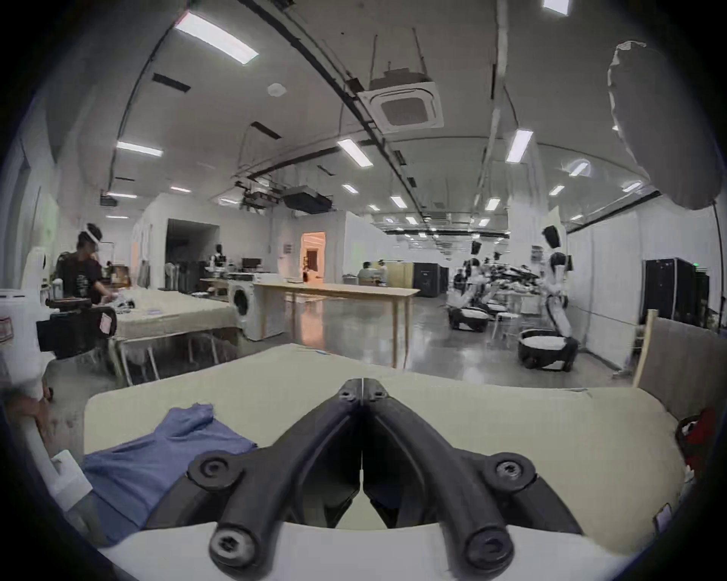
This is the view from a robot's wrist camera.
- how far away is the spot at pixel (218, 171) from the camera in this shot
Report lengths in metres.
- I'd say 6.14 meters.
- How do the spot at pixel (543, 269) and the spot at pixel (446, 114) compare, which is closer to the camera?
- The spot at pixel (543, 269), it seems.
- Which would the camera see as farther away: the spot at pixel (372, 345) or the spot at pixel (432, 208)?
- It's the spot at pixel (432, 208).
